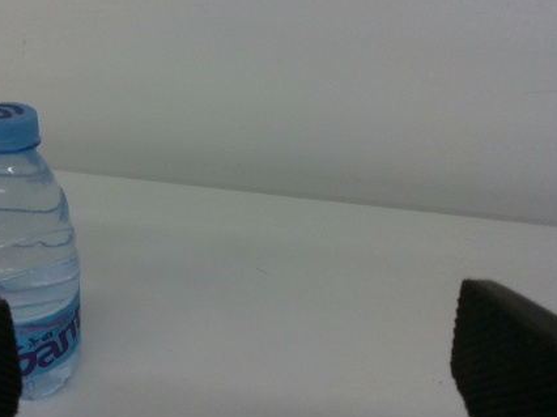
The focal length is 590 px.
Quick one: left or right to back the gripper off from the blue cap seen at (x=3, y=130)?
right
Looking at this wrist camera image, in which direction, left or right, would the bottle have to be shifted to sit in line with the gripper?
right
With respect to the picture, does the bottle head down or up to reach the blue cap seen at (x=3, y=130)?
up
